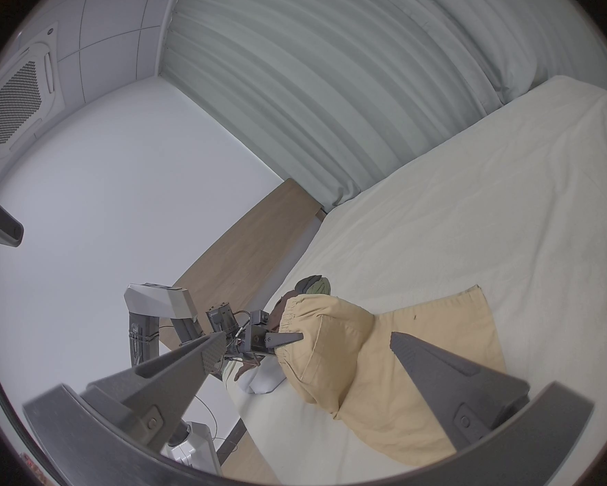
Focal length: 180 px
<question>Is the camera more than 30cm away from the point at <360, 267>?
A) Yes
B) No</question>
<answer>A)</answer>
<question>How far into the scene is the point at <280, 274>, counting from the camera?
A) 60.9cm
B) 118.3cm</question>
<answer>B)</answer>
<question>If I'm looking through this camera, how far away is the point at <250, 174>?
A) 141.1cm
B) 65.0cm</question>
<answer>A)</answer>
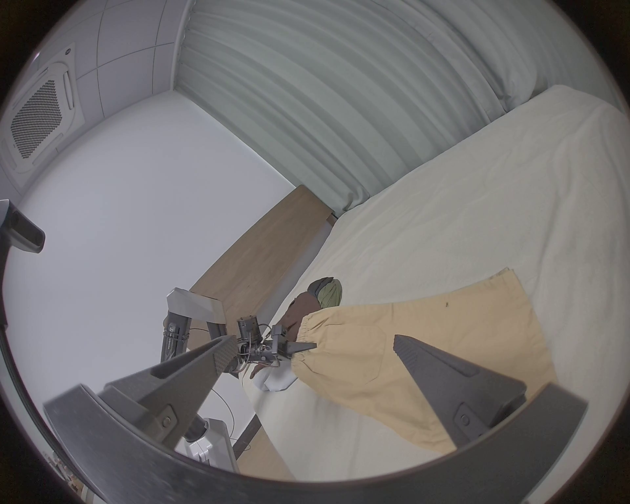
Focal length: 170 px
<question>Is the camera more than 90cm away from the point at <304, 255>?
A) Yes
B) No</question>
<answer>A)</answer>
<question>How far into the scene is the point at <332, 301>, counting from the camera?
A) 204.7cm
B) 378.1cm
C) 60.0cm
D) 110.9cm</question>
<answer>C)</answer>
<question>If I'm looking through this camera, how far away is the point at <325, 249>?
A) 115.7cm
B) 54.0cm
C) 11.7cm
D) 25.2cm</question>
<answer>A)</answer>
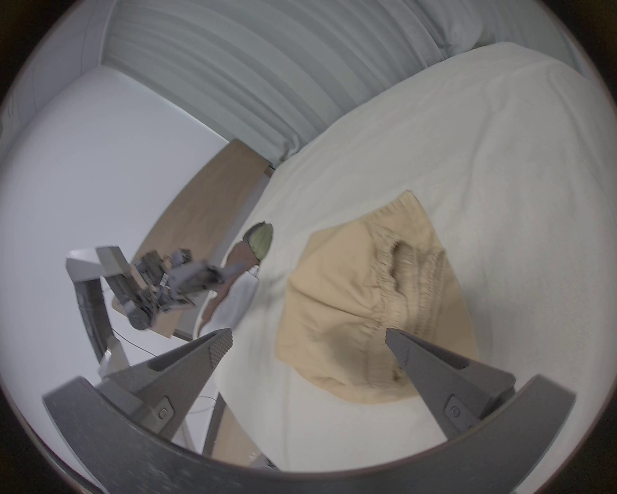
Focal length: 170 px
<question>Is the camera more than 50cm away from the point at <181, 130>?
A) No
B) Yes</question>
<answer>B)</answer>
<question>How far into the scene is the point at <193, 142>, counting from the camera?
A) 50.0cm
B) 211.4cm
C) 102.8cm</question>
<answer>C)</answer>
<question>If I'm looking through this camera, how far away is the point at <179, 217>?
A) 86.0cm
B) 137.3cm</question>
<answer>A)</answer>
